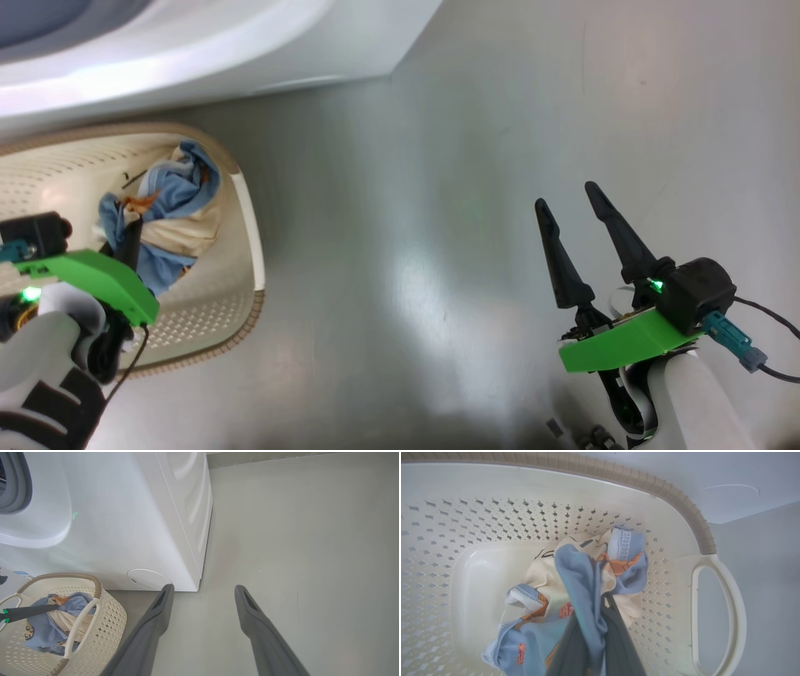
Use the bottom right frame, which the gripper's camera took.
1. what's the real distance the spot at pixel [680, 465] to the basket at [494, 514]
16.3 centimeters.
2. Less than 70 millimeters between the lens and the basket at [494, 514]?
No.
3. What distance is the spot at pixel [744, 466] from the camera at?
12.1 centimeters.
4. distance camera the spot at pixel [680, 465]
12.0 centimeters.
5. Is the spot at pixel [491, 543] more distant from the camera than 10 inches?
No.
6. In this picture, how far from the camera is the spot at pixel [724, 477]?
13.6 centimeters.
